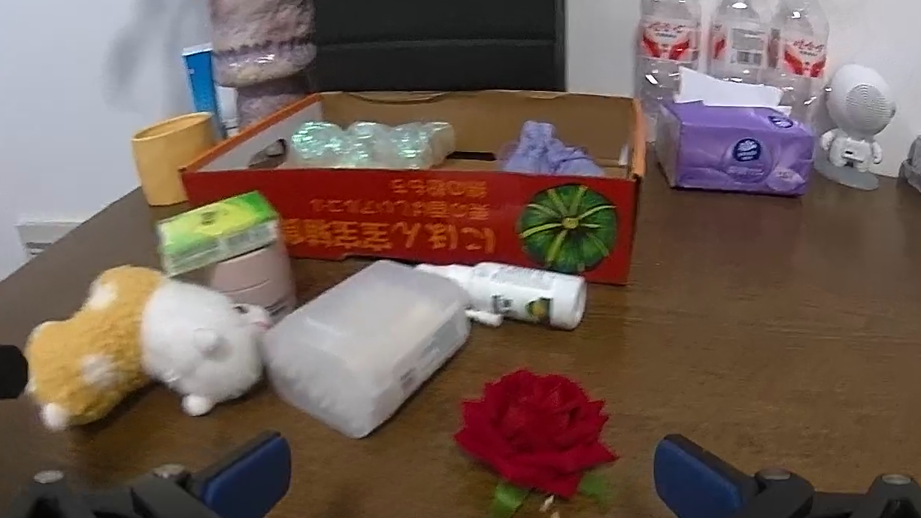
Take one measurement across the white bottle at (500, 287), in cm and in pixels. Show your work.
True span: about 3.5 cm
Opposite edges: (497, 326), (503, 264)
Span in the image = sqrt((503 - 497)^2 + (326 - 264)^2) = 62 px
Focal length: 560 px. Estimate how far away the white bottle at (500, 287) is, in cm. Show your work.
Distance from the camera = focal length * true span / span in the image = 560 * 3.5 / 62 = 31.6 cm
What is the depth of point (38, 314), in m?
0.353
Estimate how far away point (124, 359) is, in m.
0.246
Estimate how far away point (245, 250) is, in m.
0.289
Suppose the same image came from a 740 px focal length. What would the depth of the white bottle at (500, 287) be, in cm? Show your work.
Distance from the camera = focal length * true span / span in the image = 740 * 3.5 / 62 = 41.8 cm
